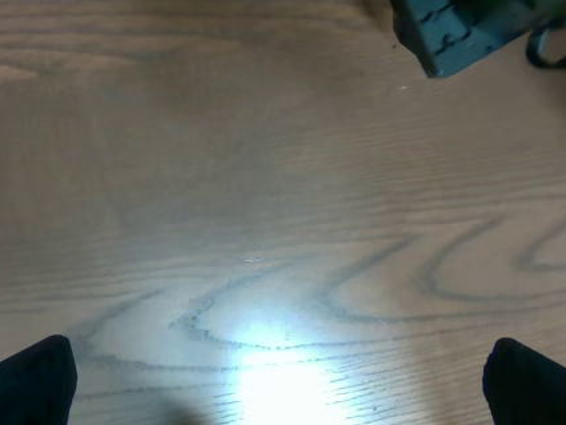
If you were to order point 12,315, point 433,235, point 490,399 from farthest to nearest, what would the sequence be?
point 433,235 → point 12,315 → point 490,399

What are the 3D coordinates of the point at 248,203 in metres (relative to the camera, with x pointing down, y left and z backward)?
(-0.008, 0.029, -0.356)

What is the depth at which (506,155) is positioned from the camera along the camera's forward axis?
38.7 centimetres

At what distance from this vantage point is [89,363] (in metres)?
0.34

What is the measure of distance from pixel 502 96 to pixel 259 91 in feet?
0.71

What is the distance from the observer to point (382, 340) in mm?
377

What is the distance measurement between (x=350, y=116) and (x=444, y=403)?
0.27 meters

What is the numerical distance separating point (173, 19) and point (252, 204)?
160 mm

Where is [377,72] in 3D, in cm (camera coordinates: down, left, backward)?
(-11.9, -8.0, -36.7)

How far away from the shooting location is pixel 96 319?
0.34 metres

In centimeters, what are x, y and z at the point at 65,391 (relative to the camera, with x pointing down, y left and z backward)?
(3.9, 4.8, -9.4)

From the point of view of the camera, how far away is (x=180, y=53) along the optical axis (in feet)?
1.12

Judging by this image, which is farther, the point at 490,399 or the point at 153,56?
the point at 153,56

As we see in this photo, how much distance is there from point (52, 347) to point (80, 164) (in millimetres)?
280

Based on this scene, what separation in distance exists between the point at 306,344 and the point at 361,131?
7.34 inches

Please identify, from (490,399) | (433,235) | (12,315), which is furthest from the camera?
(433,235)

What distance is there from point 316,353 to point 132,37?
0.30m

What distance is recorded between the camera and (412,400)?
0.38m

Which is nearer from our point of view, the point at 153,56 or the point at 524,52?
the point at 153,56

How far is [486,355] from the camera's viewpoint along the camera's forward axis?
392 mm

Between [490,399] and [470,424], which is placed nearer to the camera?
[490,399]

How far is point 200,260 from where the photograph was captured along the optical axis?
35.2cm

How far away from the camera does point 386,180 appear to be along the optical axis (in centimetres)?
37.2
